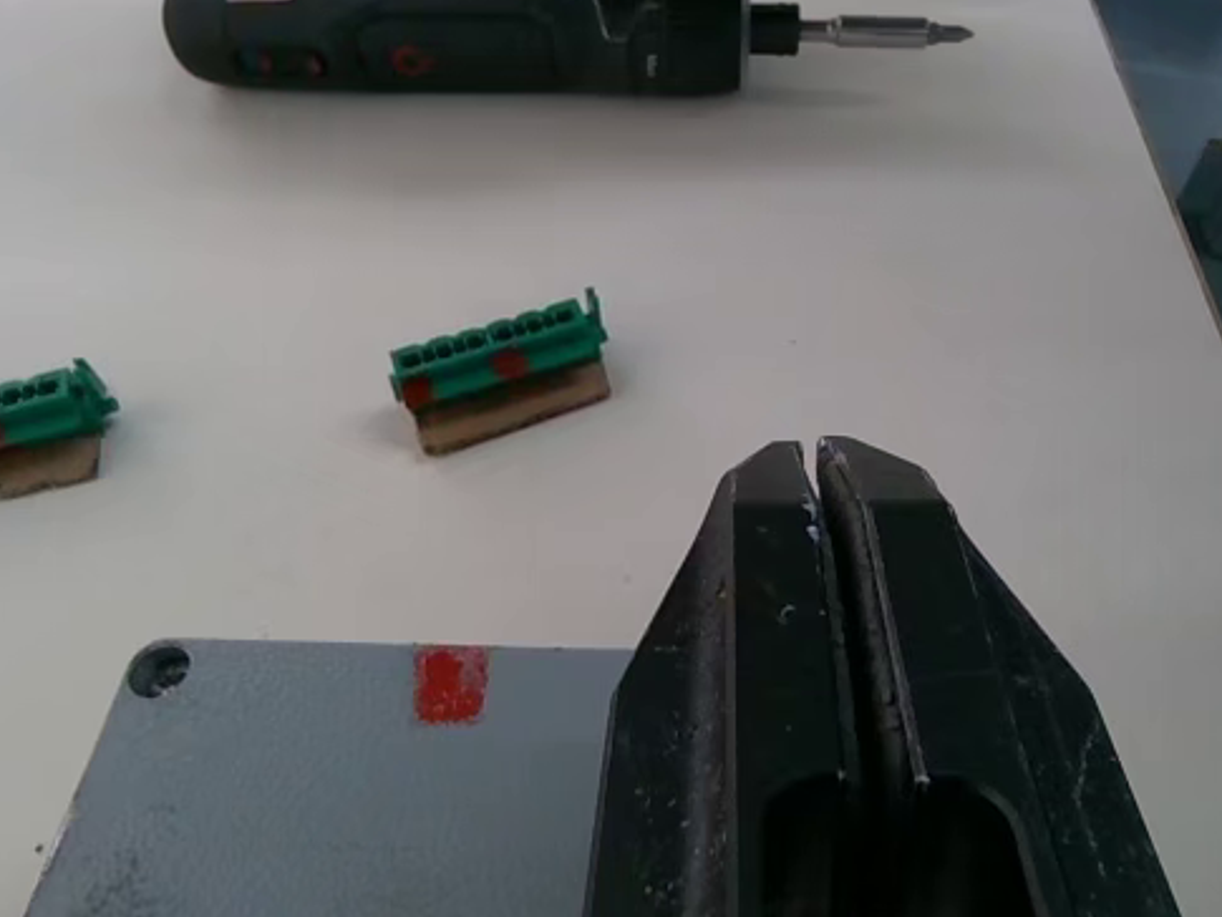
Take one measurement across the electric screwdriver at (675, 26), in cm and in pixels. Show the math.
Actual size ≈ 23.5 cm
Opposite edges: (165, 26), (958, 26)
Size in pixels = 958 - 165 = 793 px
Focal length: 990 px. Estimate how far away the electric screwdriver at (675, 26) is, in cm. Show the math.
Distance from the camera = focal length * actual size / size in pixels = 990 * 23.5 / 793 = 29.3 cm
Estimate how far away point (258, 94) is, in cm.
30.4
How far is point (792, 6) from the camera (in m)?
0.290
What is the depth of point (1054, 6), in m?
0.339
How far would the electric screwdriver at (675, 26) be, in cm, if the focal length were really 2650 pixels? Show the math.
Distance from the camera = focal length * actual size / size in pixels = 2650 * 23.5 / 793 = 78.5 cm
